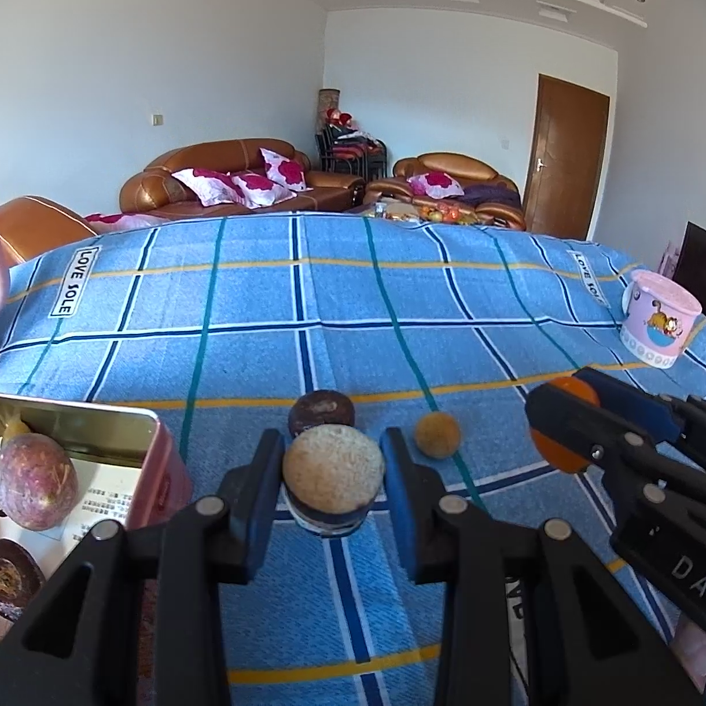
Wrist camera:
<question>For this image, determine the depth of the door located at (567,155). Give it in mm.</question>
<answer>The camera is 2904 mm from the door located at (567,155).</answer>
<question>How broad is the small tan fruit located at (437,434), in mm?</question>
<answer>It's about 26 mm across.</answer>
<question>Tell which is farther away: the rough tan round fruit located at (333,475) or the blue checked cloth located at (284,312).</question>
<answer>The blue checked cloth is further.</answer>
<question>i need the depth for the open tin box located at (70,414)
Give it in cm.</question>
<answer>Approximately 14.5 cm.</answer>
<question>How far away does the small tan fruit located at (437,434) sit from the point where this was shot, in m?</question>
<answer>It's 0.184 m away.</answer>
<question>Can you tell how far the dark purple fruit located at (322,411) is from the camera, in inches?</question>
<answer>It's roughly 7.4 in from the lens.</answer>
